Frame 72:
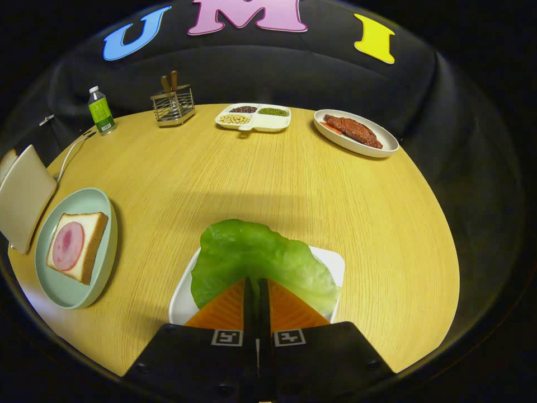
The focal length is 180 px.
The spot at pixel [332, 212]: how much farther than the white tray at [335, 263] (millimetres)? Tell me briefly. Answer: The spot at pixel [332, 212] sits 52 mm further back.
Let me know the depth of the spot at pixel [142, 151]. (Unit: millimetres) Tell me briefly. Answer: Around 317 mm.
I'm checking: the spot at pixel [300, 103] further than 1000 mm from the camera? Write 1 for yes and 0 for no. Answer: 0
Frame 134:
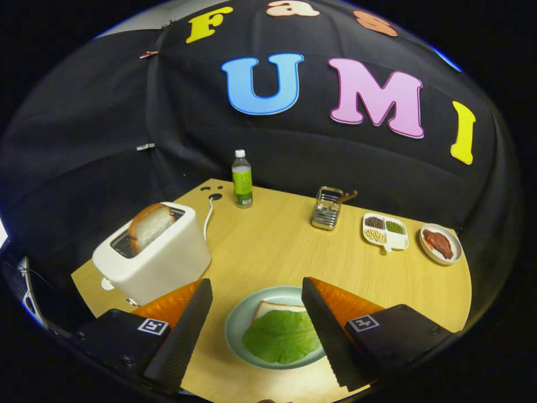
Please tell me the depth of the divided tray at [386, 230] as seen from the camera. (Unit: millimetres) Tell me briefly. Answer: The camera is 475 mm from the divided tray at [386, 230].
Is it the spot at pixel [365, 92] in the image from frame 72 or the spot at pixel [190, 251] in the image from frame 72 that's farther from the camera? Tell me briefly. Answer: The spot at pixel [365, 92] in the image from frame 72 is the more distant one.
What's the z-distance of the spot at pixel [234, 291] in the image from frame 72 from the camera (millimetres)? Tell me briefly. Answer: It's 116 mm away.
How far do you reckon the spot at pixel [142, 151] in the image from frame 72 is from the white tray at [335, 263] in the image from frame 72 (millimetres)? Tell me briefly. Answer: That's roughly 422 mm.
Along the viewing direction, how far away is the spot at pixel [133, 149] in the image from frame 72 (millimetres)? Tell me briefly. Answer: 323 mm.
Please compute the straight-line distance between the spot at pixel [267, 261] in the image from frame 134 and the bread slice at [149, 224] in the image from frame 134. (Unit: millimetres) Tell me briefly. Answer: Roughly 288 mm in a straight line.
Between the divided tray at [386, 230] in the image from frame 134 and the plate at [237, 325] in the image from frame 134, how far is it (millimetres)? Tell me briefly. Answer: About 496 mm apart.
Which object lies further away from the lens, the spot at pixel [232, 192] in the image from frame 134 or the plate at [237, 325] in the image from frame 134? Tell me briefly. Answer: The spot at pixel [232, 192] in the image from frame 134 is deeper.
